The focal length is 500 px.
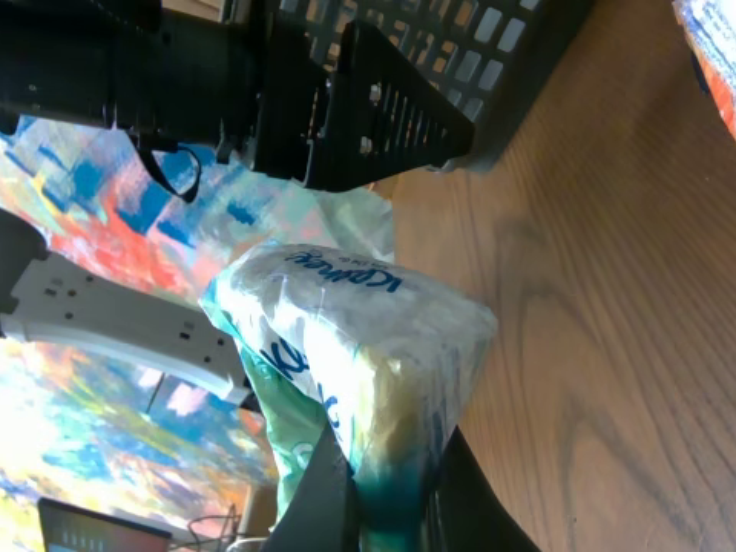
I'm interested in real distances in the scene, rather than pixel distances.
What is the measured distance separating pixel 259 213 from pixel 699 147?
90.2 centimetres

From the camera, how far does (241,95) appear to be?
0.707ft

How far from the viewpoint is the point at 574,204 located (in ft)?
1.12

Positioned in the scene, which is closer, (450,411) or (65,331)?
(450,411)

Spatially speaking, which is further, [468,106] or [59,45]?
[468,106]

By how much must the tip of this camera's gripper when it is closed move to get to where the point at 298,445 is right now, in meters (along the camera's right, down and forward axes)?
(-0.018, 0.006, 0.024)

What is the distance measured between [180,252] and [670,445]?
1051mm

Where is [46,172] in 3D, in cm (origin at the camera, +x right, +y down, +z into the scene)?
(-64.2, -20.7, 99.7)

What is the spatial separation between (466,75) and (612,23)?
119 mm

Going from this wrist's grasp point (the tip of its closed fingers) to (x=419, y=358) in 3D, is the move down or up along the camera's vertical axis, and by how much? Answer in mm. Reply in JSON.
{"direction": "up", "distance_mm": 22}

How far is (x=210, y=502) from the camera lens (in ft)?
5.62

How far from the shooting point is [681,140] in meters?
0.26

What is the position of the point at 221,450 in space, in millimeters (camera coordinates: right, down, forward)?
(-456, 542, 1556)

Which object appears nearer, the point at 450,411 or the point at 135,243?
the point at 450,411

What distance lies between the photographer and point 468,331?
0.09 meters

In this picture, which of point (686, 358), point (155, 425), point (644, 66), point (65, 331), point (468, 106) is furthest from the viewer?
point (155, 425)

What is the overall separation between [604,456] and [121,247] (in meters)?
1.09

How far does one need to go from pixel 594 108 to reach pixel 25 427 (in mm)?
1731

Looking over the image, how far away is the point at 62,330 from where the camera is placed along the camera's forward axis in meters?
0.40

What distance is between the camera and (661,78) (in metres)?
0.29

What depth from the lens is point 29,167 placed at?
38.97 inches

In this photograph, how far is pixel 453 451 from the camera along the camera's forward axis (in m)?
0.08

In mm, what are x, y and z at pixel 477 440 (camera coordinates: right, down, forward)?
(82, 123, 371)

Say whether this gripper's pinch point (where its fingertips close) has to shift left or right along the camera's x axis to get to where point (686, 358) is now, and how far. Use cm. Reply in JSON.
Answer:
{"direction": "right", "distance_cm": 14.0}

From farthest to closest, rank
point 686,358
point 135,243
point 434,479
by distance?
1. point 135,243
2. point 686,358
3. point 434,479

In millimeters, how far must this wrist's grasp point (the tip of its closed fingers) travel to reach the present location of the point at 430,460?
24

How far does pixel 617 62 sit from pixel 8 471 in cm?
199.4
